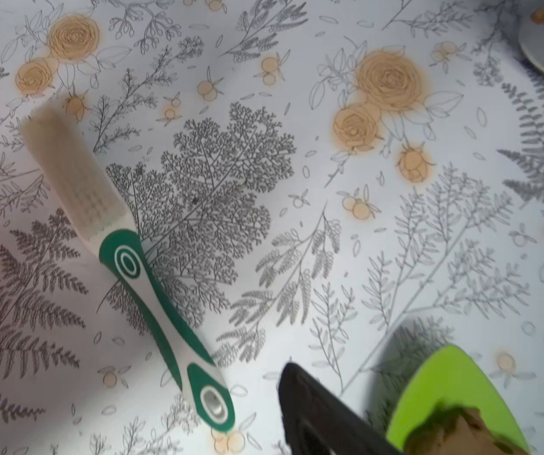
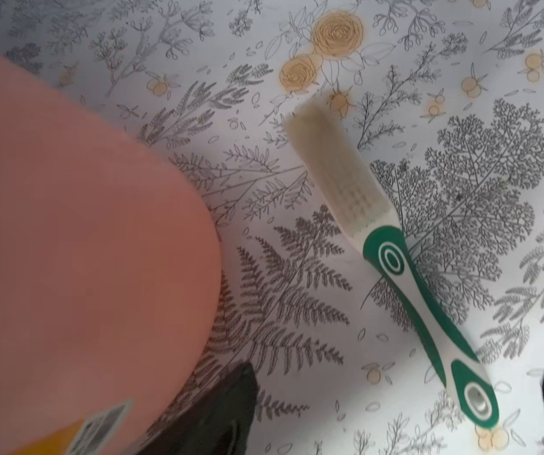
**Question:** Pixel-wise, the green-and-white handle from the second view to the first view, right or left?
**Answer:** left

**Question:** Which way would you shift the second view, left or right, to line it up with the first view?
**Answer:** left

